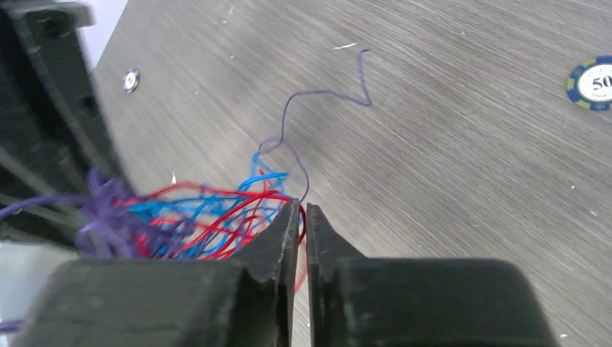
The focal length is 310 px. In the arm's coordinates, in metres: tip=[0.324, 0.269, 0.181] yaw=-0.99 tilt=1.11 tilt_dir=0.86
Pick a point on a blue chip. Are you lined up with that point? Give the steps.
Blue chip: pixel (589, 82)
Going straight down, the gripper lands at: (387, 216)
Offset right in the picture ≈ 0.155 m
Offset up in the picture ≈ 0.097 m
Picture right, in the arm's axes = (cos(yaw), sin(yaw)) = (cos(-0.99), sin(-0.99)) = (0.549, -0.836)
Picture up, in the arm's axes = (-sin(yaw), cos(yaw)) = (0.836, 0.549)
Move = offset right × picture right + offset up × picture up = 0.155 × (0.549, -0.836) + 0.097 × (0.836, 0.549) = (0.166, -0.076) m
New position = tip + move = (0.324, 0.269) + (0.166, -0.076) = (0.490, 0.193) m
Length of the move = √(0.166² + (-0.076)²) = 0.183 m
Lined up (within 0.02 m)? 0.183 ≥ 0.02, so no
